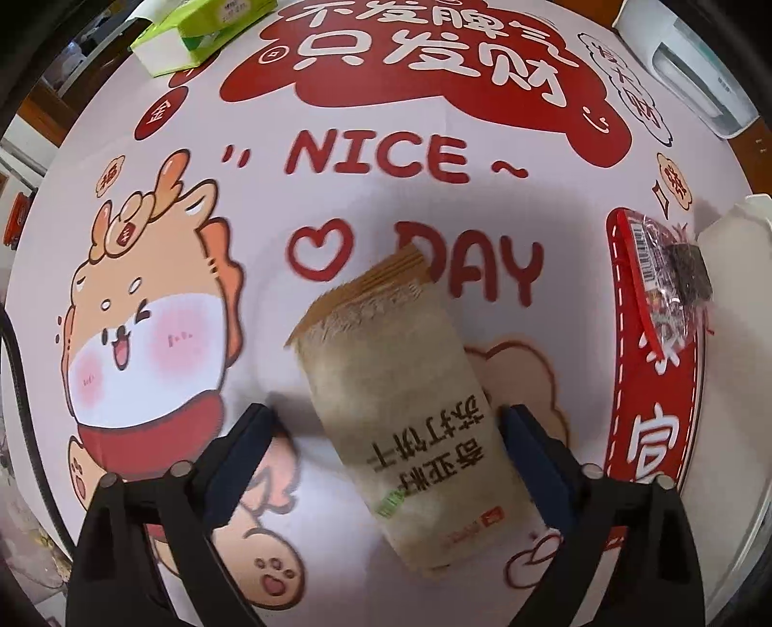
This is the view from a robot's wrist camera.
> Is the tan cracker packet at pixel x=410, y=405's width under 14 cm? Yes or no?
yes
